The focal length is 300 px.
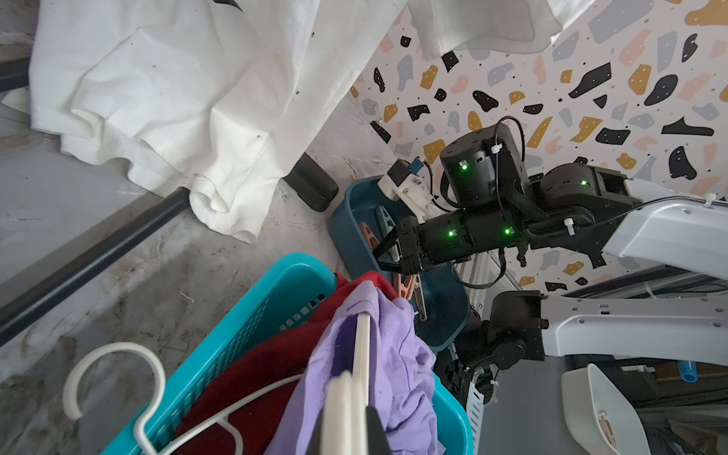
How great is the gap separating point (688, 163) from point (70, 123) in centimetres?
85.6

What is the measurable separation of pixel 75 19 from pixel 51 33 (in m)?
0.02

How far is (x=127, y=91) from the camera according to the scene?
11.77 inches

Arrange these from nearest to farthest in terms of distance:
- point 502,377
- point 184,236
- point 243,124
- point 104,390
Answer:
point 104,390
point 184,236
point 243,124
point 502,377

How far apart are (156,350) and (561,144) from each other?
0.70 meters

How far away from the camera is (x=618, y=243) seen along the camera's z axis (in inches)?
12.14

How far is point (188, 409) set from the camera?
0.20 metres

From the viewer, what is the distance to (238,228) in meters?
0.34

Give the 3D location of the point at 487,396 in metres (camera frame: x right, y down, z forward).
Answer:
(0.212, 0.274, 0.503)

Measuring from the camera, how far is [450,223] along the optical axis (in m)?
0.37

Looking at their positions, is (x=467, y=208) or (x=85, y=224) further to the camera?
(x=467, y=208)

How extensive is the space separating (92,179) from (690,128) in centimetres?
82.3

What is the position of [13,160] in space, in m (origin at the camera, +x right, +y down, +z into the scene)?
(-0.298, -0.053, 0.247)

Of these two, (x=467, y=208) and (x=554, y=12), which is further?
(x=467, y=208)

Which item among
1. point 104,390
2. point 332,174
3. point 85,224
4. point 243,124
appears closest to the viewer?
point 104,390

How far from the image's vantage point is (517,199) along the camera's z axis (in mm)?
316

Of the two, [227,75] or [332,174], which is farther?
[332,174]

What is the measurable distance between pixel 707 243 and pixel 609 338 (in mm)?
138

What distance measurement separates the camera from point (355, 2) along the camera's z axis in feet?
0.77

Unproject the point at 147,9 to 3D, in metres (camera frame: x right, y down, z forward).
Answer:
(-0.209, -0.195, 0.297)

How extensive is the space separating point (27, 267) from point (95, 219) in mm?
59

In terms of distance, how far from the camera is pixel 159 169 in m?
0.32

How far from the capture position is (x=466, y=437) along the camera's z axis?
0.961 feet
